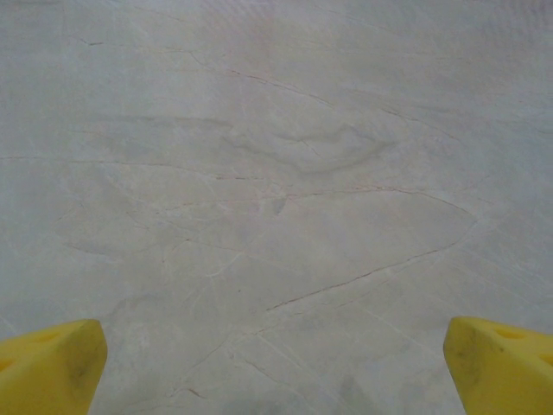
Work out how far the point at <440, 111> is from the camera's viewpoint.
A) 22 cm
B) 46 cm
A) 22 cm
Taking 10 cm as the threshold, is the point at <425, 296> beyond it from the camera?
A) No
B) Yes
B) Yes
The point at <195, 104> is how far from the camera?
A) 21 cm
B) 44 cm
A) 21 cm
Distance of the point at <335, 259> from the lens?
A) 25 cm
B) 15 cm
B) 15 cm
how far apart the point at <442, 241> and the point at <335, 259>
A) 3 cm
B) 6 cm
B) 6 cm
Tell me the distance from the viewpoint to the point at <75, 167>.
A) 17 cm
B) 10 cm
A) 17 cm
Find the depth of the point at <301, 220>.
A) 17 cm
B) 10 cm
A) 17 cm
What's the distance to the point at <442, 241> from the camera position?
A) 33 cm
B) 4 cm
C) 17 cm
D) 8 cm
C) 17 cm
